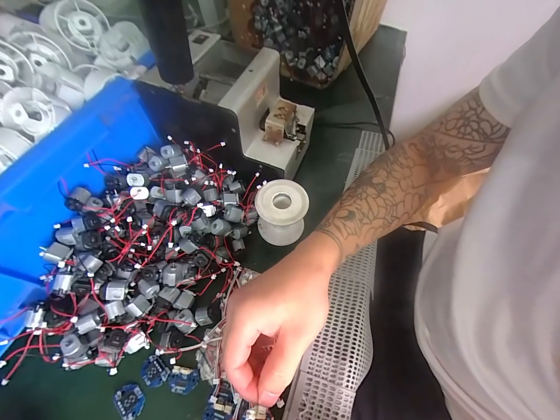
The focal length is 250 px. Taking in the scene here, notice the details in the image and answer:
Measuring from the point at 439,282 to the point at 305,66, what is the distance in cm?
45.5

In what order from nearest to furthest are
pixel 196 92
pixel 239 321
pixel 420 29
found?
pixel 239 321
pixel 196 92
pixel 420 29

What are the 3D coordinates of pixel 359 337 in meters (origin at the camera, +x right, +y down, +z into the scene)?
(0.090, 0.144, 0.281)

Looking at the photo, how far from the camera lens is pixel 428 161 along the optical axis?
0.306 metres

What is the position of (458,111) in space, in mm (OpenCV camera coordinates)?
(194, -107, 271)

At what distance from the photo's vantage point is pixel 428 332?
0.326 metres

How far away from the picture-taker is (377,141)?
1.454ft

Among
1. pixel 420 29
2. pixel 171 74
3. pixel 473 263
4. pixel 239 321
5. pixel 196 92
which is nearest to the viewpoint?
pixel 239 321

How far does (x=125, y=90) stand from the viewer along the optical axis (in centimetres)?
28.3

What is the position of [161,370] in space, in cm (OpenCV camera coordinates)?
(-12.4, 16.7, 25.9)

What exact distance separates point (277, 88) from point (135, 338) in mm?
352

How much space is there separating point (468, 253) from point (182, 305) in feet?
1.052

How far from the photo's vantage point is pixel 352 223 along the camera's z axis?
258 mm

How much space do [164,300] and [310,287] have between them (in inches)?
6.63

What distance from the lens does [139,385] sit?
0.837 ft

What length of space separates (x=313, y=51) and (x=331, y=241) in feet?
1.442

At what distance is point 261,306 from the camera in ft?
0.631

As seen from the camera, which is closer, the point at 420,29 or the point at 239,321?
the point at 239,321

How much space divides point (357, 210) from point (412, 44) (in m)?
0.709

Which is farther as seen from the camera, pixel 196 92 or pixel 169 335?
pixel 196 92

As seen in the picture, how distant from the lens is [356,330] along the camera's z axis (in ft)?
0.927

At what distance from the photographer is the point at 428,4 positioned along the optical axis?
65.7 cm

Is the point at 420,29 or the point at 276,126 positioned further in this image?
the point at 420,29
